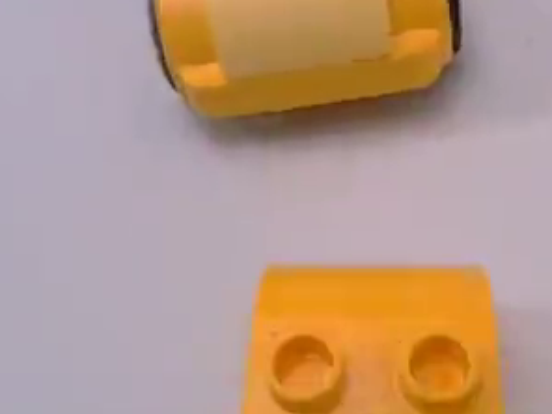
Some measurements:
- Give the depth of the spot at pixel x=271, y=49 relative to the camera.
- ~136 millimetres.
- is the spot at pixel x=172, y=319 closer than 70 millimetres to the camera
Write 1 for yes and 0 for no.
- 0
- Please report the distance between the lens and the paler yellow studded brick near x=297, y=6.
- ~132 millimetres.
